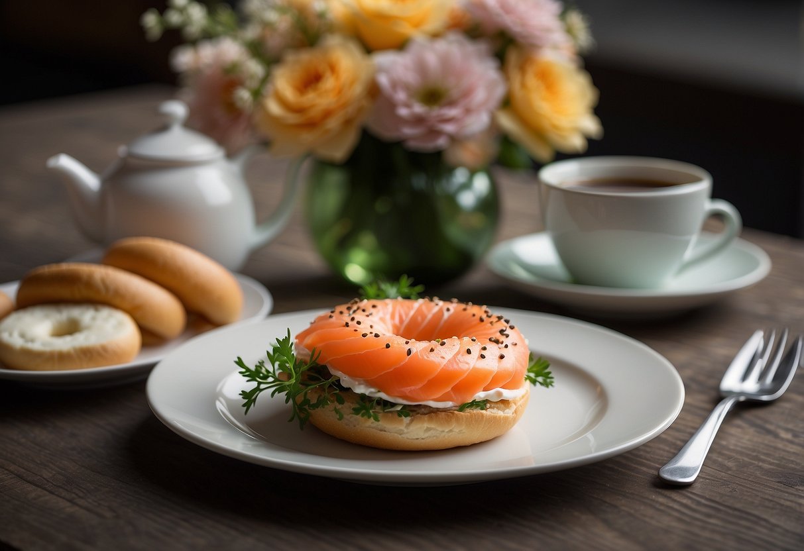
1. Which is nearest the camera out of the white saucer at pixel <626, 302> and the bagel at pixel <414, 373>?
bagel
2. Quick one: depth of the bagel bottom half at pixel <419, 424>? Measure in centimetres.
62.2
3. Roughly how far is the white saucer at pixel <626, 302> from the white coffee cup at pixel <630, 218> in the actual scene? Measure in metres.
0.050
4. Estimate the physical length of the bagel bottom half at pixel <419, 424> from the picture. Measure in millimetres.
93
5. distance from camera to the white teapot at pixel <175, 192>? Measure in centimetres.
83.7
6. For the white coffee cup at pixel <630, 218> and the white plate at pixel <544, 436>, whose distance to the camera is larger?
white coffee cup
